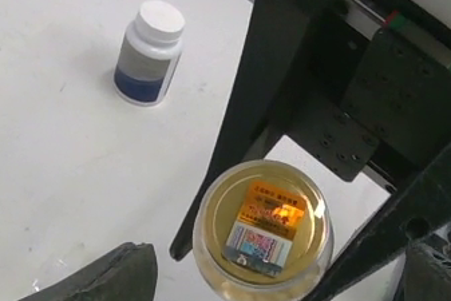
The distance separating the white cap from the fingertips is 33.2 cm.
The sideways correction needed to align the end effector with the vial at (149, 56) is 11.0 cm left.
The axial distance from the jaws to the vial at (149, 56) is 28.3 cm.
